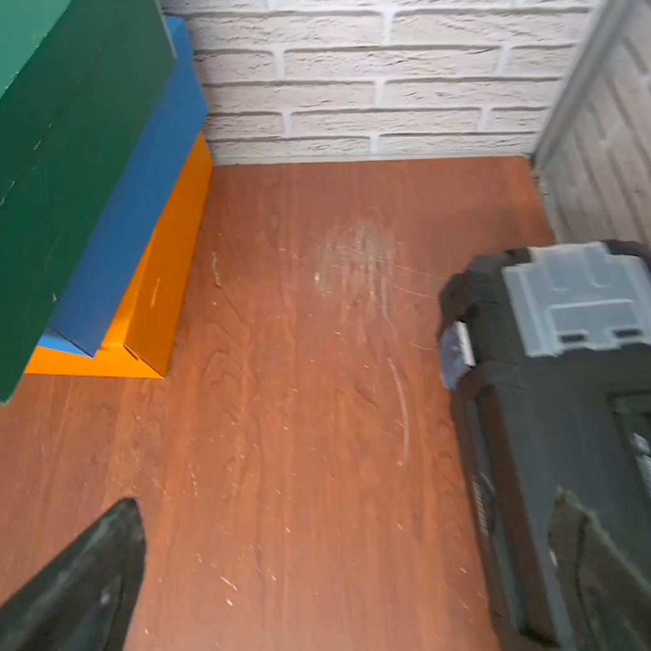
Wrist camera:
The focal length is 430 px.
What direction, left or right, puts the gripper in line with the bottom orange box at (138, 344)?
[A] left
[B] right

A

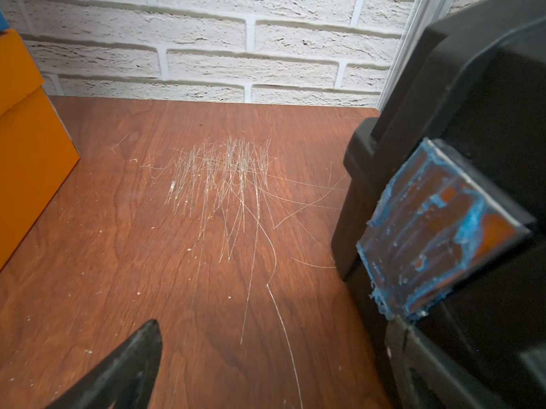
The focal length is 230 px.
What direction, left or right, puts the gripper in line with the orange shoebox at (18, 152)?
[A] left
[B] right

A

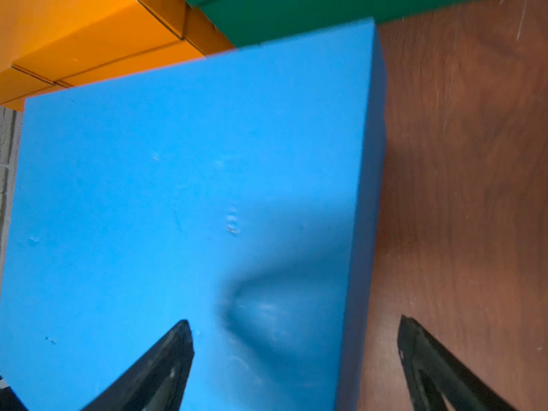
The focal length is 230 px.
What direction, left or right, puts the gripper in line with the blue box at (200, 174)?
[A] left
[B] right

A

